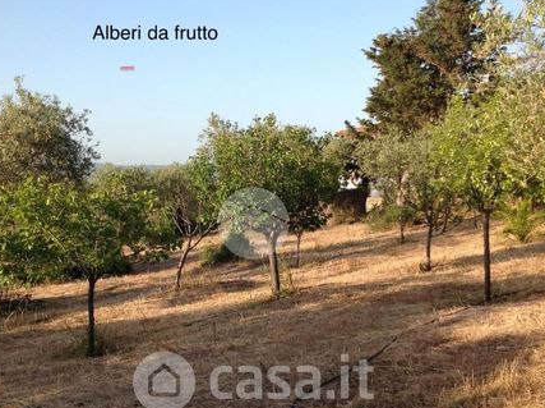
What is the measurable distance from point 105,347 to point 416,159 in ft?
48.5

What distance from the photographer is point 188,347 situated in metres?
11.3

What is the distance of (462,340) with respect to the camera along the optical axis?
943cm

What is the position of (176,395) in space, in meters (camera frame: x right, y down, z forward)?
(-1.46, 2.91, 8.27)

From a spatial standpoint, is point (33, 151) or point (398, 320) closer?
point (398, 320)

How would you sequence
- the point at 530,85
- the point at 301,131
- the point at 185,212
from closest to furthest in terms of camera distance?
the point at 530,85 < the point at 301,131 < the point at 185,212

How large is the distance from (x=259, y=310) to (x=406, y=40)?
97.1 ft

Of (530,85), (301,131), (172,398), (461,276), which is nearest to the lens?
(530,85)

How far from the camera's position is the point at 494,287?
46.3 ft

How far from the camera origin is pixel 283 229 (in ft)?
60.4

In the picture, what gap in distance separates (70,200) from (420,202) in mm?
12189

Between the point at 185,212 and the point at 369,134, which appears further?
the point at 369,134

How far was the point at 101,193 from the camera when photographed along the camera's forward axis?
12.0m

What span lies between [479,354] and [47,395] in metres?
6.99

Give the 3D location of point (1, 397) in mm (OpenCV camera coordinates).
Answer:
(-4640, 3304, 9217)

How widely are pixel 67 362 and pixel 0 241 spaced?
125 inches

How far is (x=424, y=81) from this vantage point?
38.0 metres

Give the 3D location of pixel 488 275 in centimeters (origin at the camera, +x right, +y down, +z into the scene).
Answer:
(485, 162, 1259)

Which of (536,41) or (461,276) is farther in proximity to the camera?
(461,276)

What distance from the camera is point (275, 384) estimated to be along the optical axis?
8322 millimetres

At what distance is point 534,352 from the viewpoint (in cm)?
836

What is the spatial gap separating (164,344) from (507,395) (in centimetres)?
728

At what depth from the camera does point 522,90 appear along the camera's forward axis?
6954 mm
